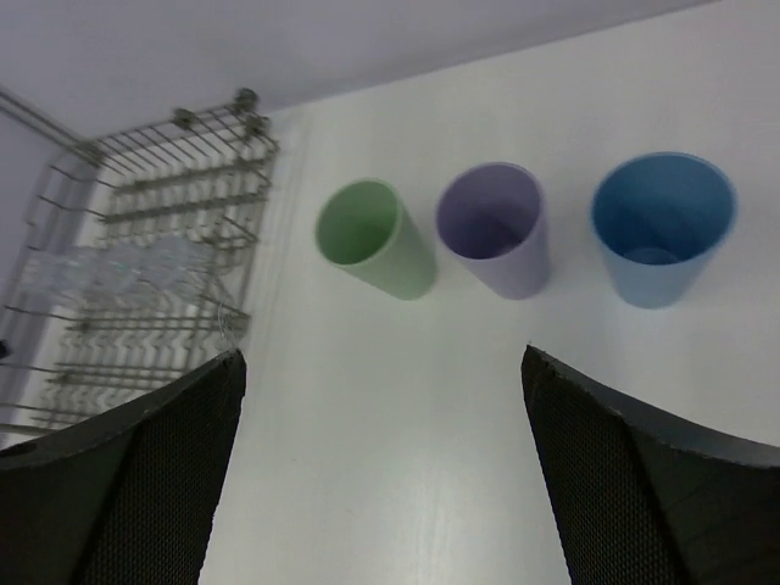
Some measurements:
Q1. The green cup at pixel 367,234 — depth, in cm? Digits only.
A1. 48.6

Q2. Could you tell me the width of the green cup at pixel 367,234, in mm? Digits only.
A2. 83

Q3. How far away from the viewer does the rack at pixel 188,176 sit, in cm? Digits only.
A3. 75.1

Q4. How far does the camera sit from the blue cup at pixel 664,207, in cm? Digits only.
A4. 36.0

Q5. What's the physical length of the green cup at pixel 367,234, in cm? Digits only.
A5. 12.7

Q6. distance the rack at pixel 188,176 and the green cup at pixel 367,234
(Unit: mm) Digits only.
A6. 416

